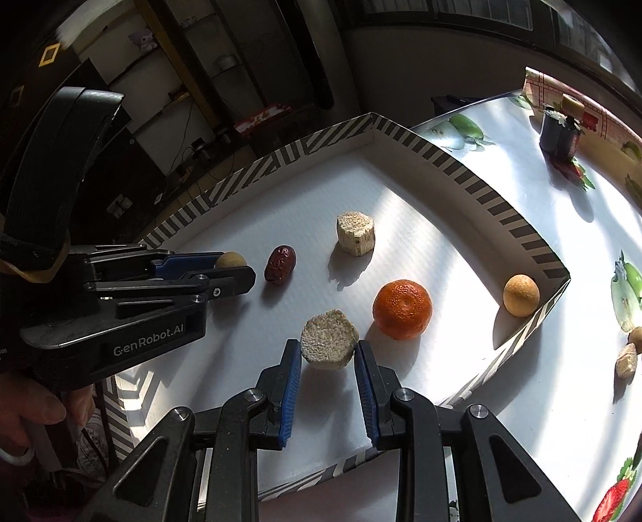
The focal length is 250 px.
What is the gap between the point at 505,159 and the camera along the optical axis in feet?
0.628

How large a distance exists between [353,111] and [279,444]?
2.007m

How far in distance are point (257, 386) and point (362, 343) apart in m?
0.053

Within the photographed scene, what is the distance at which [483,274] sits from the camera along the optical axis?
14.5 centimetres

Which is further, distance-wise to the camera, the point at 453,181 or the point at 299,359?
the point at 453,181

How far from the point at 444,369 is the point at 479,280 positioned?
6.5 cm

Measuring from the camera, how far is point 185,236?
0.690ft

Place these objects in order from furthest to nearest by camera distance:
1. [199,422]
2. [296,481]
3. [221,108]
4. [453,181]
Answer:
[221,108] > [453,181] > [296,481] > [199,422]

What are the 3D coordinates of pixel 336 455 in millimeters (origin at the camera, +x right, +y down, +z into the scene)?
(8, 97, 116)

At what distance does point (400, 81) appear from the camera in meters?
1.151

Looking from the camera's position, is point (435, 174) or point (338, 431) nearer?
point (338, 431)

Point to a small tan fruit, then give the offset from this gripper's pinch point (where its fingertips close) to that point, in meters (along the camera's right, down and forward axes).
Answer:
(521,295), offset (0.116, -0.030, -0.017)

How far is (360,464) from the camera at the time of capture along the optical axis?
85 mm

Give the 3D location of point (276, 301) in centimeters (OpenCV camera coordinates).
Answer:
(-3.3, 1.2, 17.1)

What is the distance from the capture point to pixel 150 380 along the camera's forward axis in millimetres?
166

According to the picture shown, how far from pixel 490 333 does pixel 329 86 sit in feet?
5.884

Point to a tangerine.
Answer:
(402, 309)

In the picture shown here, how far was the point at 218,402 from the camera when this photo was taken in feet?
0.480

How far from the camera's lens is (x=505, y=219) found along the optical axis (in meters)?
0.132

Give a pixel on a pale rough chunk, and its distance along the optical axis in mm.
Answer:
(329, 339), 119 mm
